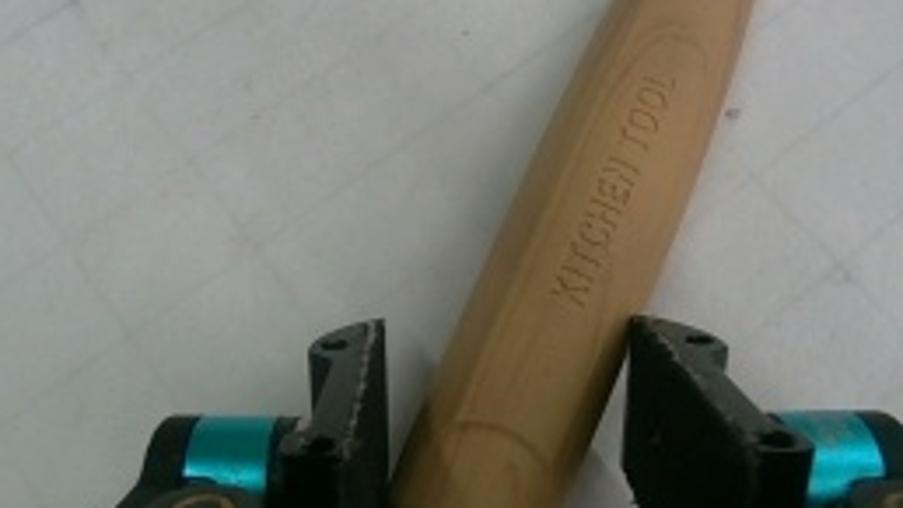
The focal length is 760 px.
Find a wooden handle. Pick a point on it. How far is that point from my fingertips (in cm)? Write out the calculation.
Where the fingertips would meet: at (489, 397), depth ≈ 11.2 cm
Wooden handle: at (509, 415), depth ≈ 9.7 cm
Forward = object depth − fingertip depth = 9.7 − 11.2 = -1.5 cm
Right of the fingertips ≈ 0.1 cm
Down from the fingertips ≈ 0.1 cm
Total distance = √(forward² + right² + down²) = √((-1.5)² + 0.1² + 0.1²) = 1.5 cm
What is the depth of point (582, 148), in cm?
10.8
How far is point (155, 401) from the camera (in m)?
0.114
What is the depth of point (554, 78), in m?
0.127
